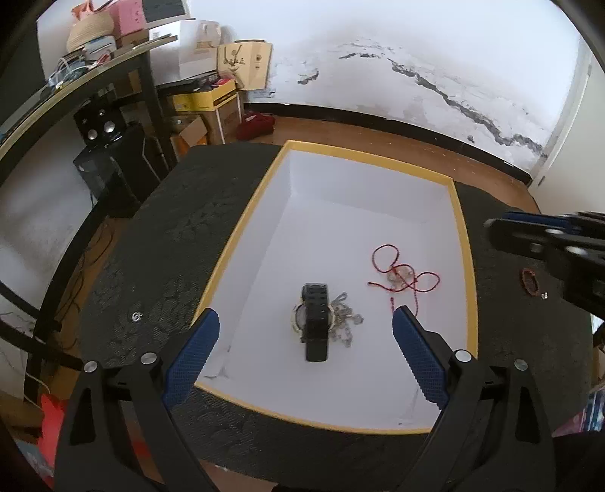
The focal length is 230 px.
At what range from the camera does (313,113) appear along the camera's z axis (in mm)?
1420

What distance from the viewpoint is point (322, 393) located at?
217 millimetres

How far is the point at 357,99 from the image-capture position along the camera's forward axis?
127.2 cm

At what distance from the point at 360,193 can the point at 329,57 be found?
1.30 metres

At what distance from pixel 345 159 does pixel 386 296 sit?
19.1 cm

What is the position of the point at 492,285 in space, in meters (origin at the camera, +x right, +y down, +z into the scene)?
(0.320, 0.069, 0.293)

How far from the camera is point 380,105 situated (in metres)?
1.26

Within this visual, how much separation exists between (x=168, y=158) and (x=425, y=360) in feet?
3.32

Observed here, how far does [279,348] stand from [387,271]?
17.3 cm

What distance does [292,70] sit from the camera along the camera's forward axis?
3.876ft

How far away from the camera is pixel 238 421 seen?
19.5cm

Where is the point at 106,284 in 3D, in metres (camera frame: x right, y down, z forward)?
(-0.324, 0.064, 0.274)

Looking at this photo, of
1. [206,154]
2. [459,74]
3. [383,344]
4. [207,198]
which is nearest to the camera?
[383,344]

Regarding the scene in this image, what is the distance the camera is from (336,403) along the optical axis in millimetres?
210

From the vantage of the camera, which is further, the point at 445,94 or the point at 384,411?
the point at 445,94

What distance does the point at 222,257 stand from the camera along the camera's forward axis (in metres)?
0.19

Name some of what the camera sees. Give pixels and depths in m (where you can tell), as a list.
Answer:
- red bead bracelet (529, 281)
- red cord necklace (407, 274)
- silver chain (343, 320)
- black watch (317, 322): 0.206 m

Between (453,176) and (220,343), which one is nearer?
(220,343)
